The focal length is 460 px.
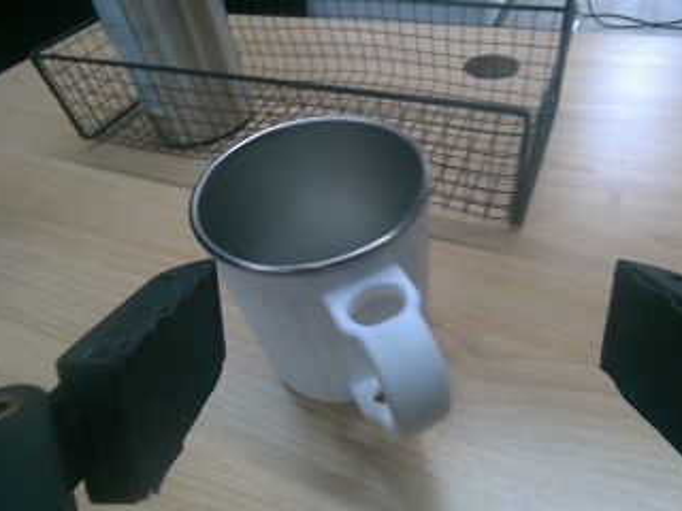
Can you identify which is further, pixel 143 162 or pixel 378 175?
pixel 143 162

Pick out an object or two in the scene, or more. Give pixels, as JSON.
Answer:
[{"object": "white mug", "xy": [310, 256]}]

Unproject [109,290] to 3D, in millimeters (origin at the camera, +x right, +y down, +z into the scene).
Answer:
(-141, 21, 292)

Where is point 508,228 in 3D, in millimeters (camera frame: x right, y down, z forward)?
(101, -16, 274)

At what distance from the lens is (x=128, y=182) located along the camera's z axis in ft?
1.218

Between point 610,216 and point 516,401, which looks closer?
point 516,401

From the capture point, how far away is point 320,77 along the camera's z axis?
1.461 ft

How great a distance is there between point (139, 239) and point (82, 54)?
0.399 metres

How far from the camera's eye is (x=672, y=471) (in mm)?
173

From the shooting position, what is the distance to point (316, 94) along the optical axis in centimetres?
41.7

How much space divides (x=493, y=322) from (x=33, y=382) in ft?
0.798

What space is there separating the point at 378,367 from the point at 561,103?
318 mm

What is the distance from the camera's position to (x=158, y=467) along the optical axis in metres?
0.070

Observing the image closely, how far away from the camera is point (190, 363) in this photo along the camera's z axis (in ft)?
0.256

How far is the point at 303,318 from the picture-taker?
0.517ft

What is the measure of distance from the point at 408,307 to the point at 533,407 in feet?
0.346

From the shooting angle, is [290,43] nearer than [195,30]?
No

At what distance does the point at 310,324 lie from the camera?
0.160 m
